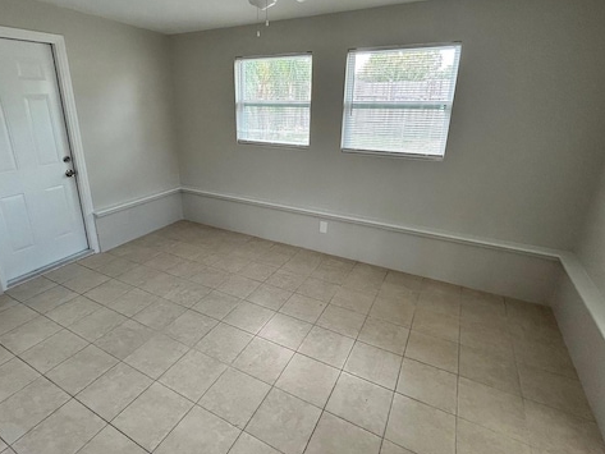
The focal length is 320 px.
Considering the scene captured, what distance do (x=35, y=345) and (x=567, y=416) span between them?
10.7 ft

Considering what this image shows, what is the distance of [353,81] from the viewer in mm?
2991

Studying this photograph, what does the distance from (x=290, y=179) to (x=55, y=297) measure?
8.13ft

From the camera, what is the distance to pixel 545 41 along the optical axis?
2373 mm

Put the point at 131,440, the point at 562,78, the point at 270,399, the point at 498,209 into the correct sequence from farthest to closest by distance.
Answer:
the point at 498,209 → the point at 562,78 → the point at 270,399 → the point at 131,440

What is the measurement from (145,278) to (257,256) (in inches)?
45.7

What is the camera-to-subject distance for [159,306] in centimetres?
261

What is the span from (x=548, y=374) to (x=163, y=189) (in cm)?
405

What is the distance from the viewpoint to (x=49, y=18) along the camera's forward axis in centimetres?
245

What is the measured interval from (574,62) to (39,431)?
156 inches

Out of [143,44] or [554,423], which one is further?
[143,44]

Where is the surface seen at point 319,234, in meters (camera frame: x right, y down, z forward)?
(0.15, 0.07, 3.64)

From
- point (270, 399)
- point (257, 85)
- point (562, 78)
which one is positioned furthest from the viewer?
point (257, 85)

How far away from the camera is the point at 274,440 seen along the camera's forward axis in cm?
171

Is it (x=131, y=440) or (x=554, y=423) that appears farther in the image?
(x=554, y=423)

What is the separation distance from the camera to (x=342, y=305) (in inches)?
110

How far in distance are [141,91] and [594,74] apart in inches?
158

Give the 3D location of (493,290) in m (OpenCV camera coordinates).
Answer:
(1.63, 0.54, 3.07)

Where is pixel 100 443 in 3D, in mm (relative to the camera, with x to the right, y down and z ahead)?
(-1020, 1071, 1601)

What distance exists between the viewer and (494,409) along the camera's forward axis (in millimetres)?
1987

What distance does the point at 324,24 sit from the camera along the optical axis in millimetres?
2925

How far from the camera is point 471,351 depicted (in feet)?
7.89

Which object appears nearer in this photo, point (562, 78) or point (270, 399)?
point (270, 399)
